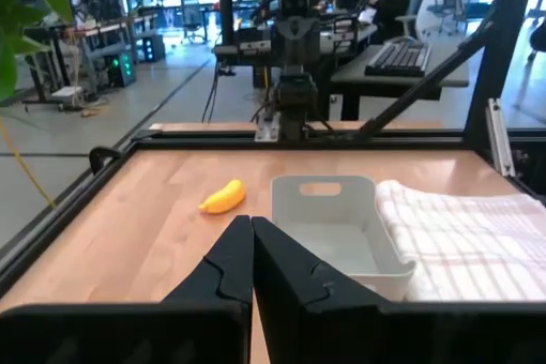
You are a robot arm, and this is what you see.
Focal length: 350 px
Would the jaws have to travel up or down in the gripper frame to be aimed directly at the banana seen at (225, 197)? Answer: down
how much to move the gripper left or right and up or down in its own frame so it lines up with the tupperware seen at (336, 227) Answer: 15 cm to the right / 18 cm down
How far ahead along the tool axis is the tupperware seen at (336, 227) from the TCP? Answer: 34 cm
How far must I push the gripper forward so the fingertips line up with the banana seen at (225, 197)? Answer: 41 cm
